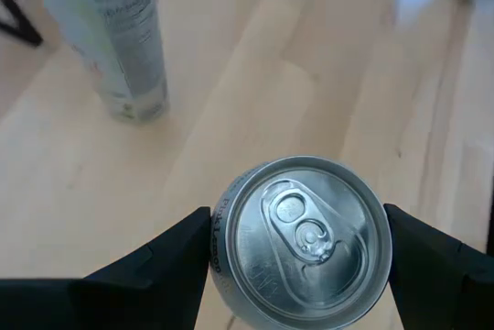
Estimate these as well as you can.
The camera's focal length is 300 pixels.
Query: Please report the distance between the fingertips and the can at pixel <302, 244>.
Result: 1.7 cm
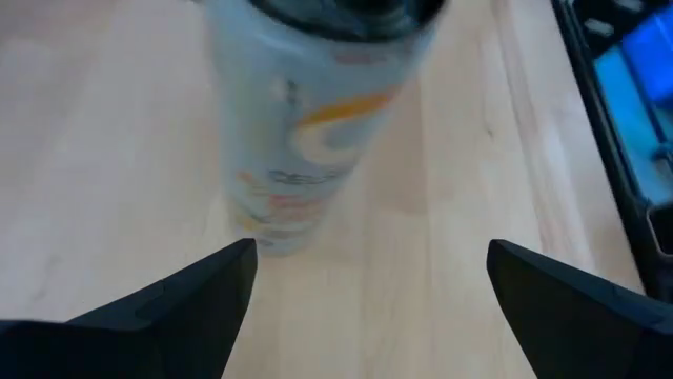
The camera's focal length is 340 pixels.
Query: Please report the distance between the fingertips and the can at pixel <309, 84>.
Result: 5.5 cm
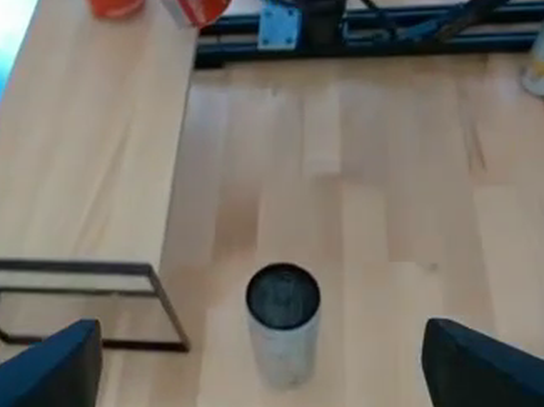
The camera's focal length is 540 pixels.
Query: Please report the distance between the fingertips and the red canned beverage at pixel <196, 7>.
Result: 45.0 cm
